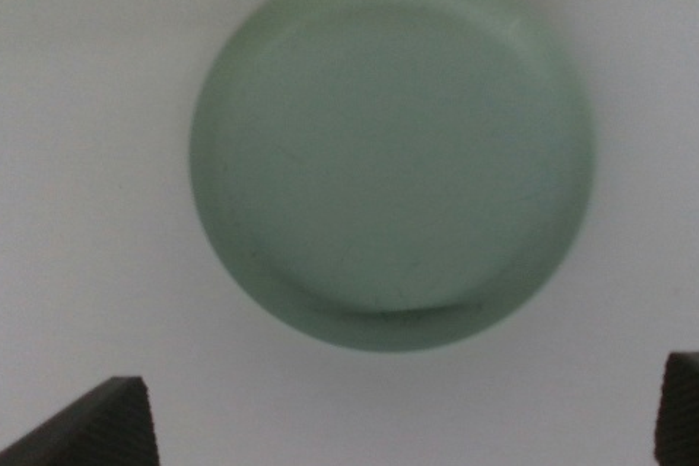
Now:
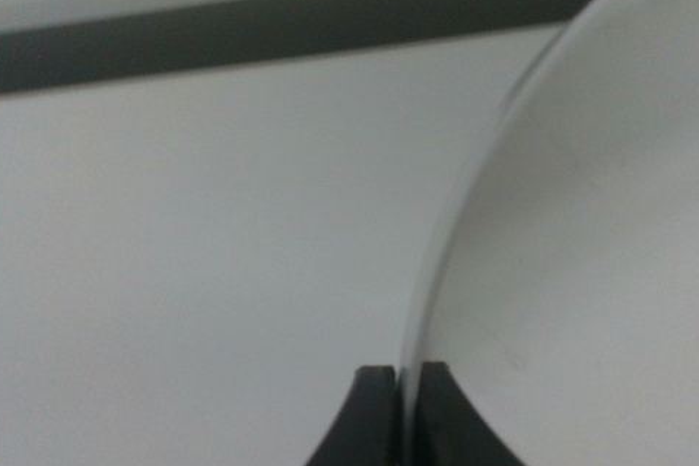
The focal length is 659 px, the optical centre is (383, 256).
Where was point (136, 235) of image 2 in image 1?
out of view
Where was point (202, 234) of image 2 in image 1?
out of view
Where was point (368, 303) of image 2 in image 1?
out of view
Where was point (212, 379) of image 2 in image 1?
out of view
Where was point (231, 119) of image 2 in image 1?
out of view
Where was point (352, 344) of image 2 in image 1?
out of view
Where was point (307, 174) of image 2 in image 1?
out of view
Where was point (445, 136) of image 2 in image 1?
out of view
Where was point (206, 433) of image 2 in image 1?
out of view
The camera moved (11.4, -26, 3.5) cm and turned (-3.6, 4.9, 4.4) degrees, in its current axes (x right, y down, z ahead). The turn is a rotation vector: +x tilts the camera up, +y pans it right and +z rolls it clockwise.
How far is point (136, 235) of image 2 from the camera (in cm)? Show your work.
Match in image 1: out of view, so can't triangulate
Estimated depth ≈ 29.1 cm
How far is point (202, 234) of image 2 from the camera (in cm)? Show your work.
Match in image 1: out of view, so can't triangulate
Estimated depth ≈ 29.1 cm
